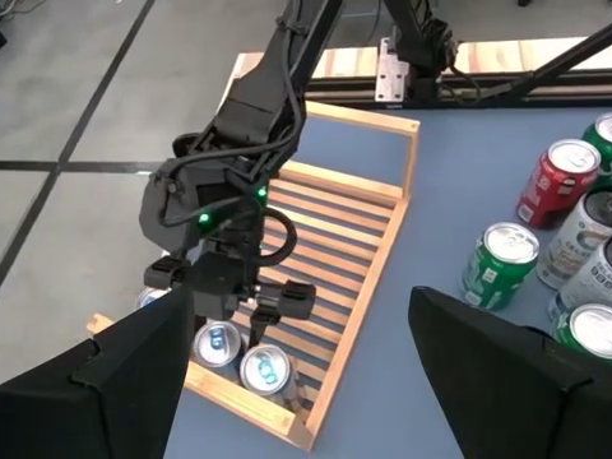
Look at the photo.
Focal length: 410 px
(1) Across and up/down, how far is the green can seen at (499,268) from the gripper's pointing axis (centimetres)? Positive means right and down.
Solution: +25.2, +13.8
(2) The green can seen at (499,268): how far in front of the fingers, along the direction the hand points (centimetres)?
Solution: 32.4
